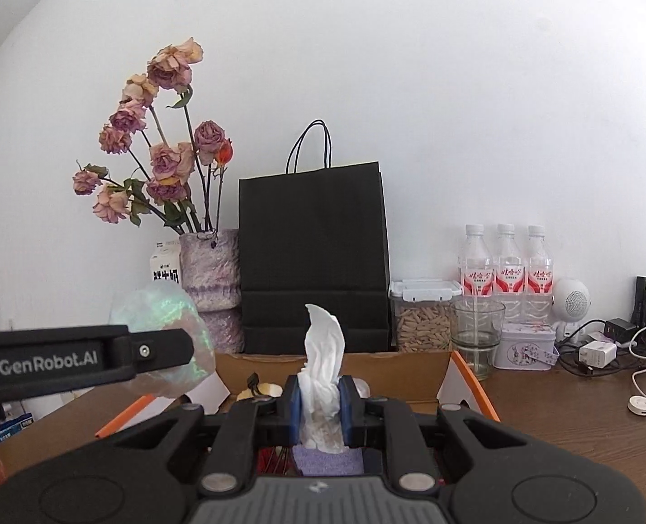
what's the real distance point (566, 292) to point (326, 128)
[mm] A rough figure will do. The distance from point (566, 292) to point (326, 128) is 532 mm.
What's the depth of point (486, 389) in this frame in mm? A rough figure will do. In camera coordinates, point (486, 389) has a depth of 407 mm.
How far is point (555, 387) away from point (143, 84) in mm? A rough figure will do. The vector from point (555, 387) to point (143, 84) has a length of 829 mm.
